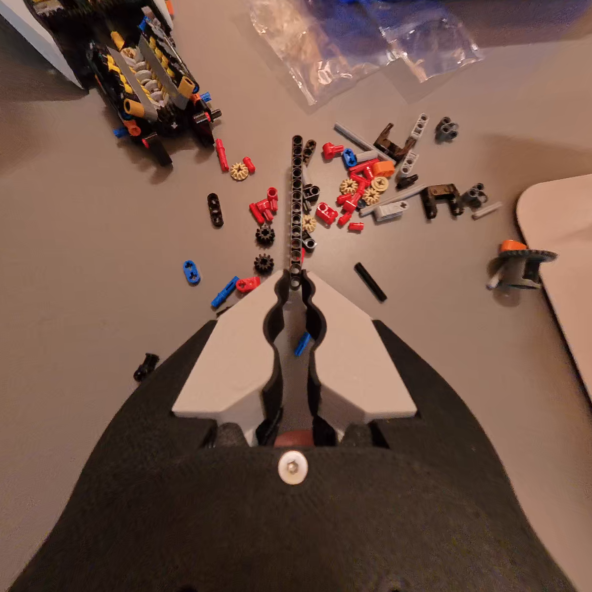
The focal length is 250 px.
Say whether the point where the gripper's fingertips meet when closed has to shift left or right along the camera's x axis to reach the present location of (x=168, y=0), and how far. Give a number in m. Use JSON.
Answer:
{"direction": "left", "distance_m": 0.100}

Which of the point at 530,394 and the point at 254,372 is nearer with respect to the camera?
the point at 254,372

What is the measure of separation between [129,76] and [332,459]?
9.10 inches

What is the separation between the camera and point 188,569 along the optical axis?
0.124 feet

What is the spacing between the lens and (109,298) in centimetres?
15.7

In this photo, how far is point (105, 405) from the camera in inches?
5.73

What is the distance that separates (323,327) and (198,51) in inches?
9.68

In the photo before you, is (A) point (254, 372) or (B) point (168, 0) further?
(B) point (168, 0)

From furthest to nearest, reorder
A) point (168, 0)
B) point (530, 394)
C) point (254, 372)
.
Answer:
point (168, 0)
point (530, 394)
point (254, 372)

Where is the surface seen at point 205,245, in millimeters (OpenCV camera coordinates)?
(-62, -34, 169)

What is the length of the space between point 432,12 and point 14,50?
0.33 metres

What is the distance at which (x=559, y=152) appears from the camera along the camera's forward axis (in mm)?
203

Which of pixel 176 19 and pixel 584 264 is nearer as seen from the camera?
pixel 584 264

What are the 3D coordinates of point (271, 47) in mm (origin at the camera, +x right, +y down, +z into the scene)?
(-20, -203, 204)

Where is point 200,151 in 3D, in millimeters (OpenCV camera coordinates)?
(-70, -106, 181)

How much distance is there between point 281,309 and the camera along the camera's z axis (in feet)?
0.34

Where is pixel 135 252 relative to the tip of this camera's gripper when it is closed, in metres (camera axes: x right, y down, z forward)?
(-0.106, -0.014, 0.011)

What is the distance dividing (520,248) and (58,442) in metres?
0.32

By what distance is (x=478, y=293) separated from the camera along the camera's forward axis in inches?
6.91

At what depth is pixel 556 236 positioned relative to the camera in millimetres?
184

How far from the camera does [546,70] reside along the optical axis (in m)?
0.22

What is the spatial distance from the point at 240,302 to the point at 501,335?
17.9 cm

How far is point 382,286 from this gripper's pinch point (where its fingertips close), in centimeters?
6.3

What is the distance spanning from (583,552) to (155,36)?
1.339 feet

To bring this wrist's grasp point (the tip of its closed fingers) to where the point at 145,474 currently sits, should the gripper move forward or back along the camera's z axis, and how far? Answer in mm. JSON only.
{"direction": "back", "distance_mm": 101}

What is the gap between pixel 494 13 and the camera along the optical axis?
22.7 centimetres

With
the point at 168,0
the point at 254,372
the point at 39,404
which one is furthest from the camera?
the point at 168,0
